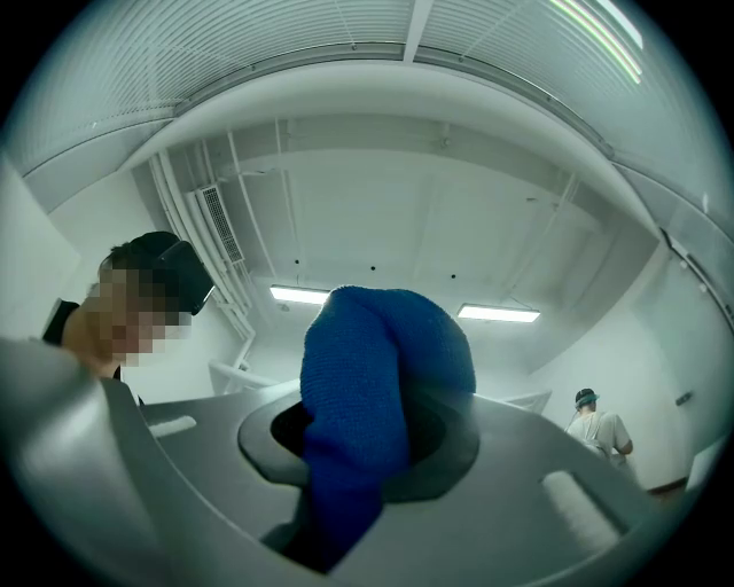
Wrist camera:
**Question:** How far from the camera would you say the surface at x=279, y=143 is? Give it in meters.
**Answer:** 1.100 m

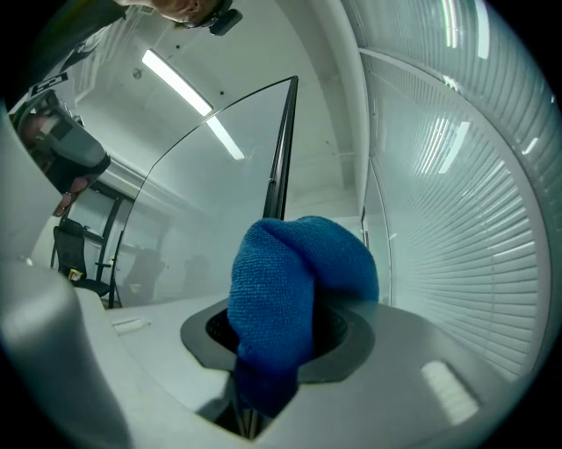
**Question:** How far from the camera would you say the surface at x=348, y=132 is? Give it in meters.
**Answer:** 1.635 m

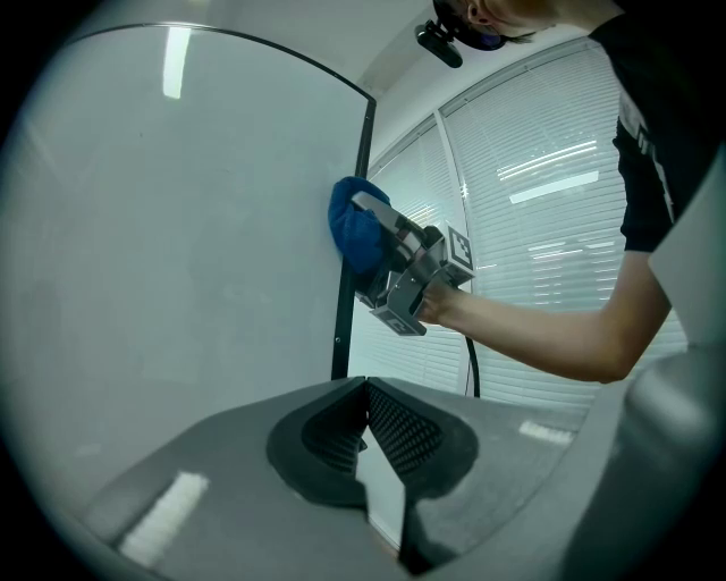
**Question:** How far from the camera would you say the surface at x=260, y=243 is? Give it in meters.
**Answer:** 0.154 m

